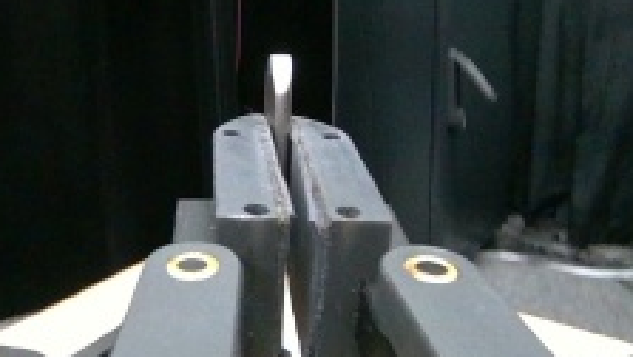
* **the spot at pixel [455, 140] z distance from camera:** 1.7m
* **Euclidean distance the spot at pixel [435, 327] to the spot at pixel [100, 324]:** 0.5m
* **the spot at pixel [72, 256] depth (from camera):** 1.4m
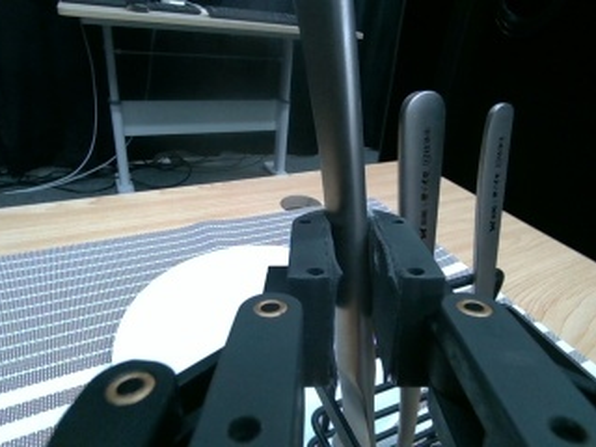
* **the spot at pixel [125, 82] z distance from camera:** 1.7m
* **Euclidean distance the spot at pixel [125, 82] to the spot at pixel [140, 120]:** 0.2m
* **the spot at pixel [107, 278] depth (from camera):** 0.3m
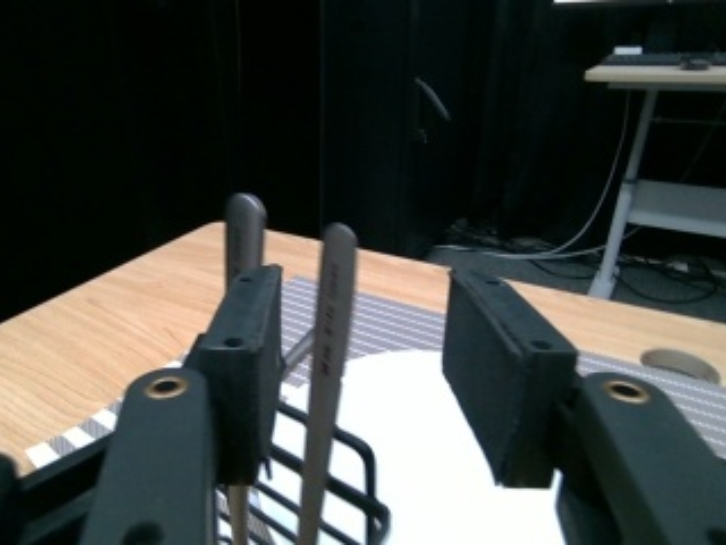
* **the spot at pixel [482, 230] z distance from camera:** 2.2m
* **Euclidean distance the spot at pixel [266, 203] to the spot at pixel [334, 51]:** 0.5m
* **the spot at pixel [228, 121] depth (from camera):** 1.4m
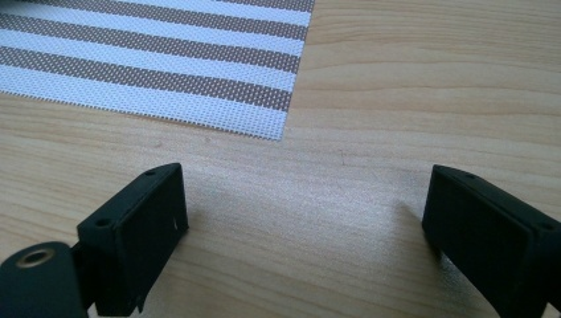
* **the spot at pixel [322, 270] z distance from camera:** 0.1m
